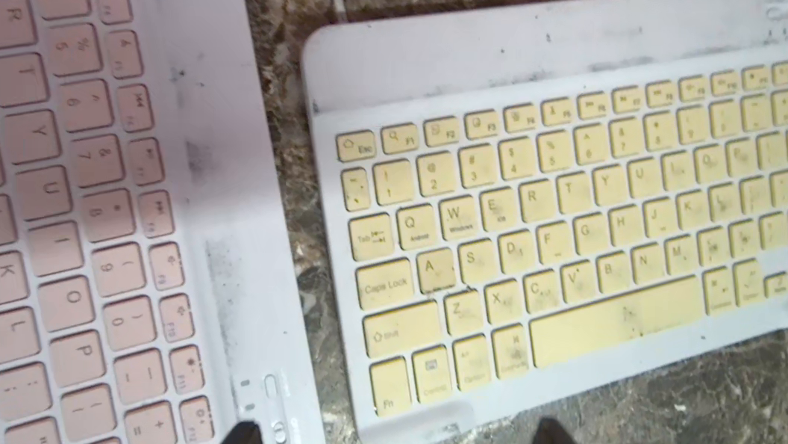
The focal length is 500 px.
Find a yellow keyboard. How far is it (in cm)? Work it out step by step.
Location: (551, 226)
Endpoints: (572, 90), (615, 347)
Span in the image = sqrt((615 - 572)^2 + (347 - 90)^2) = 261 px
Actual span ≈ 10.4 cm
Depth = focal length * actual span / span in the image = 500 * 10.4 / 261 = 19.9 cm
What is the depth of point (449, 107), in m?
0.194
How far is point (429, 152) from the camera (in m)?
0.194
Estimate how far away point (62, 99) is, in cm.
15.9
